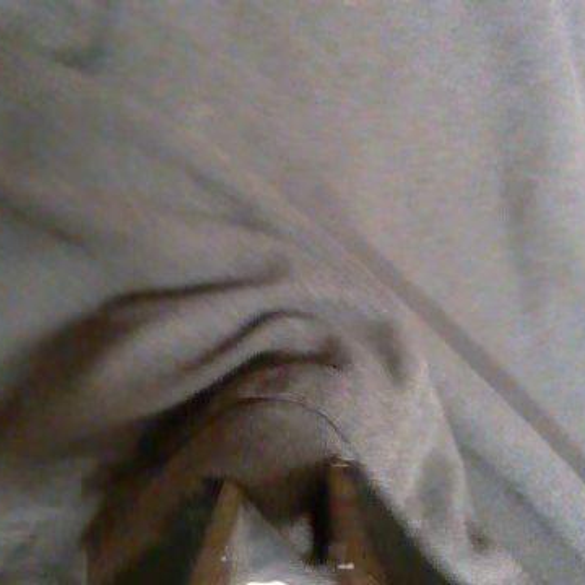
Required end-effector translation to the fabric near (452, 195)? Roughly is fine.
Right by 5cm; up by 3cm; forward by 10cm

